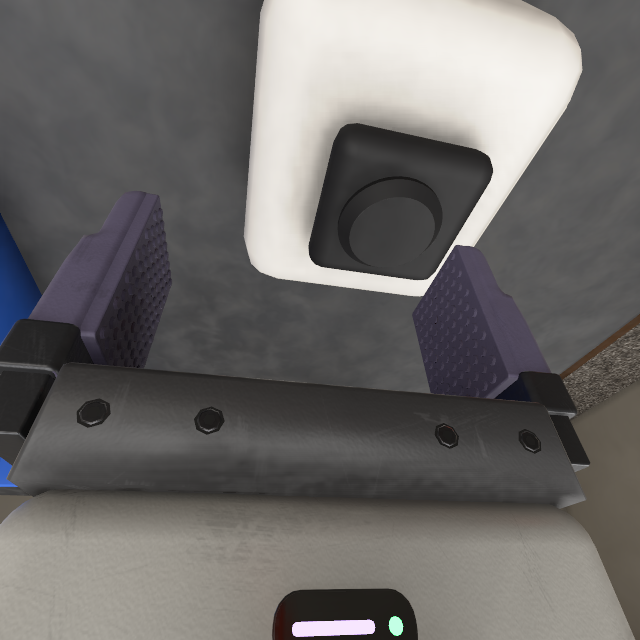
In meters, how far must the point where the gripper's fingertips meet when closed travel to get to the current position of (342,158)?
0.084

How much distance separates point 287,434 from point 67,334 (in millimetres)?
48

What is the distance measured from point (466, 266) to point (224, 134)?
28.7 cm

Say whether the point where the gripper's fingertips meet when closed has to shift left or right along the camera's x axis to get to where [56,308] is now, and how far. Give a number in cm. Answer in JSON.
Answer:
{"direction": "left", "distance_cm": 5.0}

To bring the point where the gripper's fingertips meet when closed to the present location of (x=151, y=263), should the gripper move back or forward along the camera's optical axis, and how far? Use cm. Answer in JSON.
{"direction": "back", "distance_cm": 2.3}

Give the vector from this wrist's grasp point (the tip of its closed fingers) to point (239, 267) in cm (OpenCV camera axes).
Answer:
(-9.3, -4.4, 31.3)

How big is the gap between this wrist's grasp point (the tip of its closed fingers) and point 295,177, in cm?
11.3

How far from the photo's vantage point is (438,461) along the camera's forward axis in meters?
0.065

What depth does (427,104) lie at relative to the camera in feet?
0.632

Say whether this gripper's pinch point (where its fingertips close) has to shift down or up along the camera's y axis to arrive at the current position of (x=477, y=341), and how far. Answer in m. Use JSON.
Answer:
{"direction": "down", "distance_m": 0.026}

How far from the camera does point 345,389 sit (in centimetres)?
7.0

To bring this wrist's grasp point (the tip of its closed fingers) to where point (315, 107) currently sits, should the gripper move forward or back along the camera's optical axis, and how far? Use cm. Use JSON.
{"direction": "forward", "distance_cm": 6.2}

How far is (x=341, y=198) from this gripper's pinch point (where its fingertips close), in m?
0.085

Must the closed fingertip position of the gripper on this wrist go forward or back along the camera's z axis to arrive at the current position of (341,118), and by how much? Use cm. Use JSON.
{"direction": "forward", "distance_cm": 6.6}

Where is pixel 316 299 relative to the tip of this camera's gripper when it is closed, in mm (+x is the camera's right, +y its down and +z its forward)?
(0, -8, 361)

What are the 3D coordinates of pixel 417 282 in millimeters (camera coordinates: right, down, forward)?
(78, -30, 292)

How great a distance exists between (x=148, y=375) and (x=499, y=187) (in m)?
0.242

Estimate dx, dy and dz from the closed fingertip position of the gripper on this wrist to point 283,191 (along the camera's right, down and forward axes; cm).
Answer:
(-1.8, -6.1, 9.9)

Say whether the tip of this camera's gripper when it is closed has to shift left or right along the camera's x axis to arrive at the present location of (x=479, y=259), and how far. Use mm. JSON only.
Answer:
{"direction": "right", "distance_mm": 57}

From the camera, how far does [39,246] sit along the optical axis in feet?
1.339
